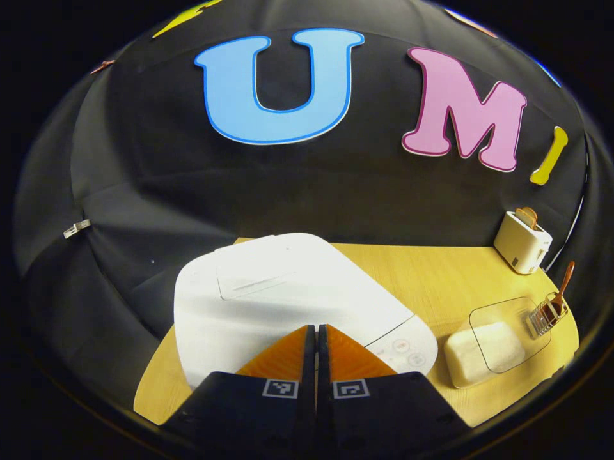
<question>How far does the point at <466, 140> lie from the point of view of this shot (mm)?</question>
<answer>302 mm.</answer>
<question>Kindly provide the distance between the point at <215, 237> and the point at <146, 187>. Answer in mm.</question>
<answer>289 mm.</answer>
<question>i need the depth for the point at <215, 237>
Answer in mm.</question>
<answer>610 mm.</answer>
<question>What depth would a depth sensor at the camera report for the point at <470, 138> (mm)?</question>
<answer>296 mm.</answer>
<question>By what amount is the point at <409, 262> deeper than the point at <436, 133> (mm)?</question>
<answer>216 mm.</answer>
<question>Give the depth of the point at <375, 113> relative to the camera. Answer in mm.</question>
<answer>310 mm.</answer>
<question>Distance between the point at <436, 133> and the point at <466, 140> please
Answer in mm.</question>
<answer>83 mm.</answer>
